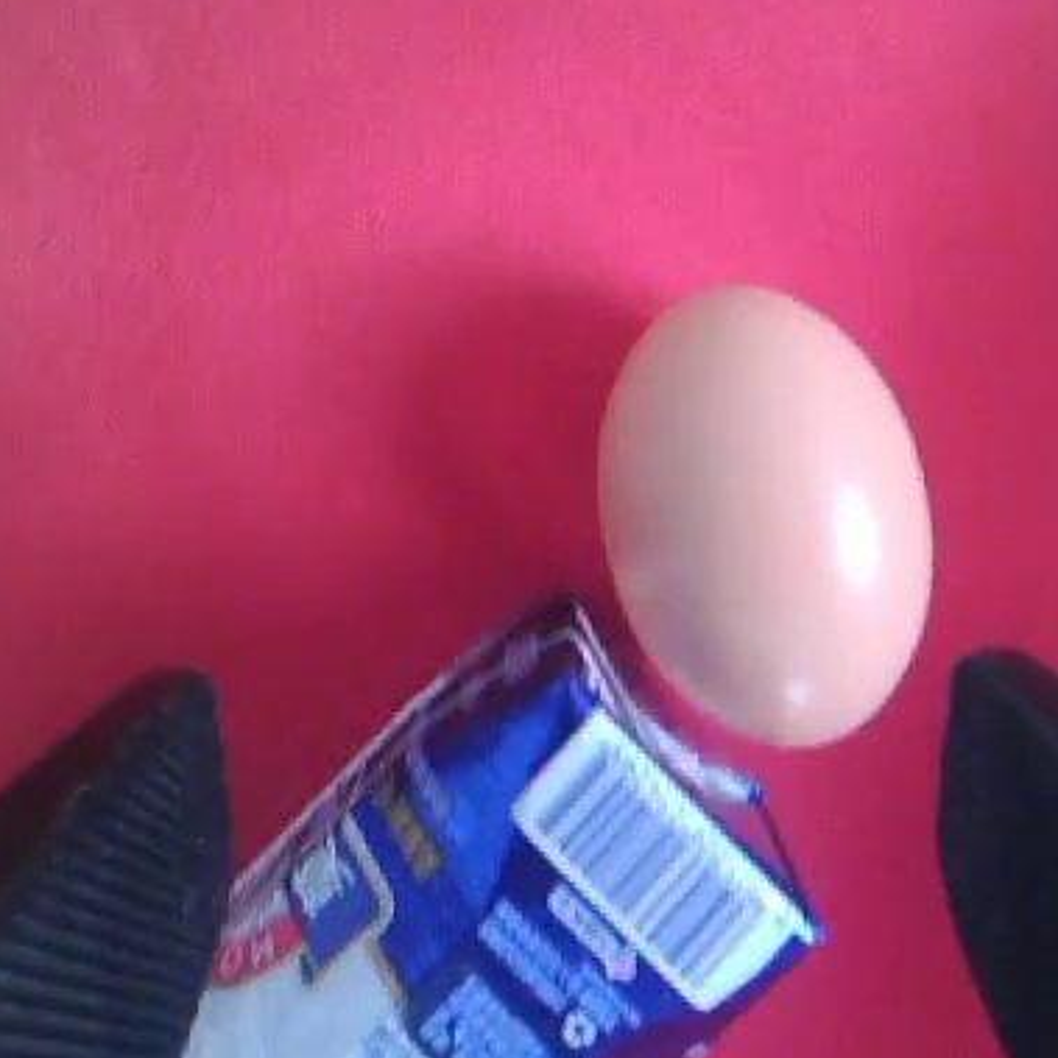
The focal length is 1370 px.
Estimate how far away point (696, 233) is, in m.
0.199
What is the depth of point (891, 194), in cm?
19.8
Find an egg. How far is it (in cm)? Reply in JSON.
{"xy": [766, 512], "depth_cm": 15.8}
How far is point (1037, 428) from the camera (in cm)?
19.8
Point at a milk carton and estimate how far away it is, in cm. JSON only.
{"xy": [517, 908], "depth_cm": 15.3}
